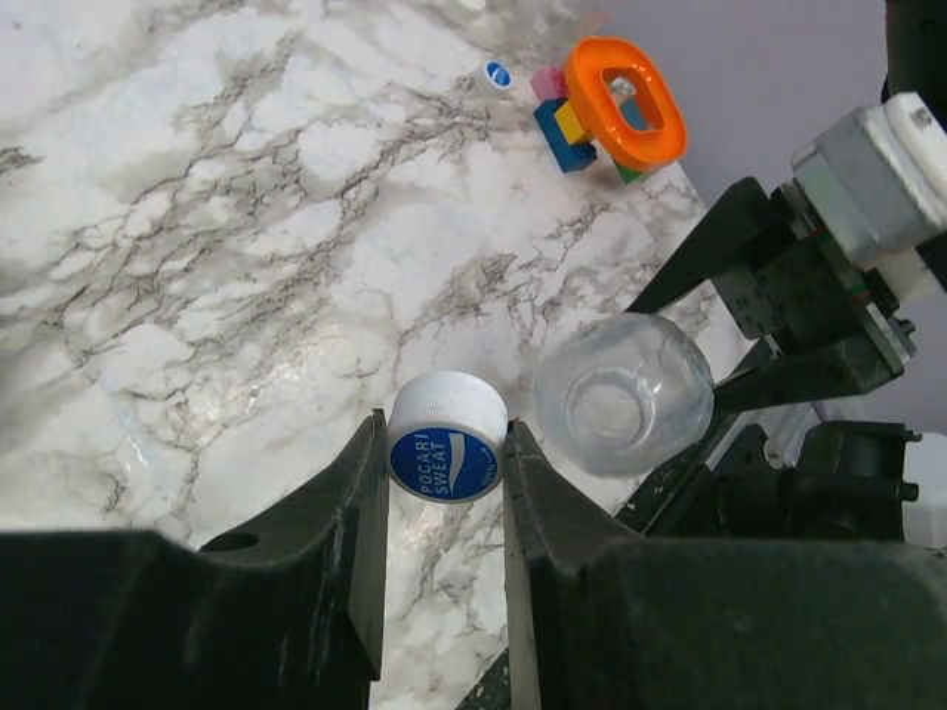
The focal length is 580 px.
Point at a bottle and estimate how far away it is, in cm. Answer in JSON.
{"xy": [623, 395], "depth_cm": 22.0}
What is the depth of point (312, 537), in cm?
7.6
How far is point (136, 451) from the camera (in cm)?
28.5
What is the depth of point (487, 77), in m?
0.49
